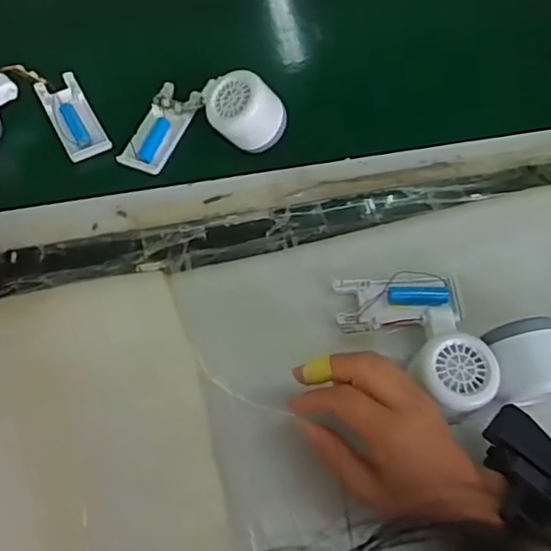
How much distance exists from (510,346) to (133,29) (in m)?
0.605

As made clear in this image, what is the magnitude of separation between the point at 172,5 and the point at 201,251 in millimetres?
398

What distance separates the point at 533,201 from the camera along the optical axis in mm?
524

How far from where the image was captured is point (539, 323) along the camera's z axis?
43.2cm

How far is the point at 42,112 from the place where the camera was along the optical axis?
0.570 m

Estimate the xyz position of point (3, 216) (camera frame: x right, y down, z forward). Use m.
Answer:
(-0.236, -0.051, 0.508)

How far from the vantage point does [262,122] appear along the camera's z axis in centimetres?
52.3

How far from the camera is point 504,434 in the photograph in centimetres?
39.8

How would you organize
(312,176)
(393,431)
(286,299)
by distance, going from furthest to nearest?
(312,176) > (286,299) > (393,431)

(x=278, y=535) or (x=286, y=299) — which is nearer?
(x=278, y=535)

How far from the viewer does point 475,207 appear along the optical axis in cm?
52.3

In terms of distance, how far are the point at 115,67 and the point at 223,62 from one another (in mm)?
145

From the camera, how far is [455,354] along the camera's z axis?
41.9cm

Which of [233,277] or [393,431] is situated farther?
[233,277]

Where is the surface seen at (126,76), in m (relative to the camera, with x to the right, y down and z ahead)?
(-0.198, -0.266, 0.778)

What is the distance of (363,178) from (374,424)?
27.3 centimetres

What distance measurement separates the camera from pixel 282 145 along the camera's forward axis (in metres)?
0.822

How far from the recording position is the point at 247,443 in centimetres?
43.0

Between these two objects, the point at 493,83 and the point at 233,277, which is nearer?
the point at 233,277

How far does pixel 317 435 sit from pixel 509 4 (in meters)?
0.548

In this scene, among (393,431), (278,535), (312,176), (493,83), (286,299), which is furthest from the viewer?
(493,83)

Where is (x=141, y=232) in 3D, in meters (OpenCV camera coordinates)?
(-0.117, -0.038, 0.508)

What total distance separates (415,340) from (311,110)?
1.455 feet
